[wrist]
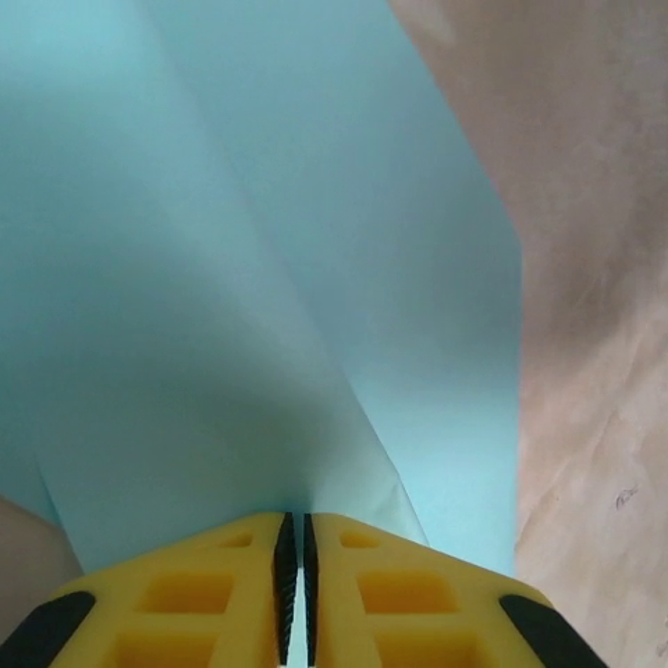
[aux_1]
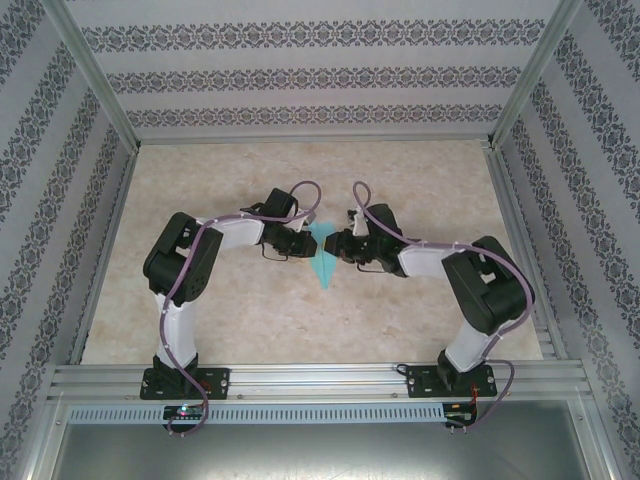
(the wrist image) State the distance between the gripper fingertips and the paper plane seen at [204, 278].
5 centimetres
